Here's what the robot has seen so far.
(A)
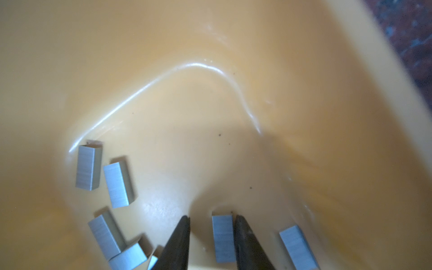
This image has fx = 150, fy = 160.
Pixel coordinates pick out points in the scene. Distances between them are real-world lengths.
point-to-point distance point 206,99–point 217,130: 20 mm.
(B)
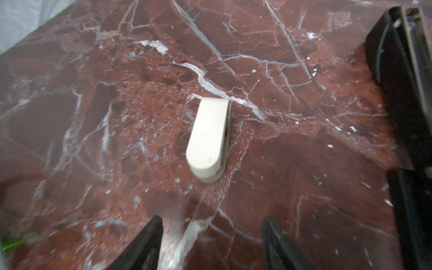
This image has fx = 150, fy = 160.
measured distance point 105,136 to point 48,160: 64 mm.
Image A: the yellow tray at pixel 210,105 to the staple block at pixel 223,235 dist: 76 mm.
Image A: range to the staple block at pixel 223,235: 94 mm.
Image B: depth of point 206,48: 187 mm.
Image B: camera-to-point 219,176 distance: 128 mm.
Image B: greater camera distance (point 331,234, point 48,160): Point 48,160.
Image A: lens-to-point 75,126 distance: 98 mm.
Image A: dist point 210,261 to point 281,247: 46 mm.
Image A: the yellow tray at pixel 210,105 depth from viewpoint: 95 mm.
